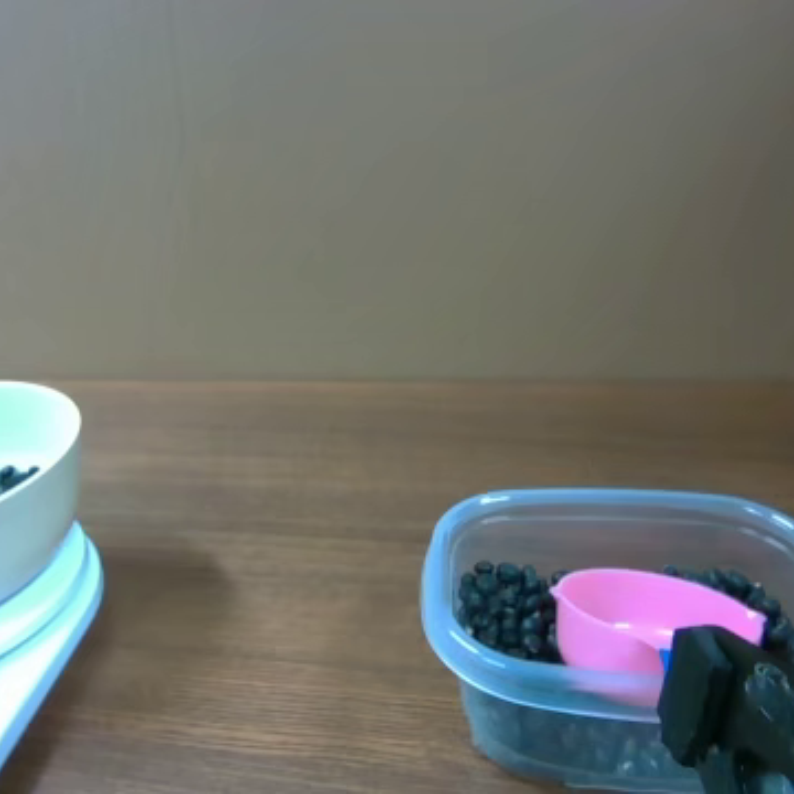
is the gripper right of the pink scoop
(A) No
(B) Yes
(A)
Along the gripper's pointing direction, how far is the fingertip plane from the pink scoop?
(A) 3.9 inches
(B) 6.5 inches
(B)
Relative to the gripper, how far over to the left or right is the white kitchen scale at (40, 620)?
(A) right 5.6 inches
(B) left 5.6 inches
(B)
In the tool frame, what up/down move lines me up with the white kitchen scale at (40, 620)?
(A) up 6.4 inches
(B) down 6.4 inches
(B)
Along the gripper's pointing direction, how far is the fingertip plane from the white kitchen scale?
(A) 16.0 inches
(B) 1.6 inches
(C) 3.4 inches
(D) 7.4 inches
(D)
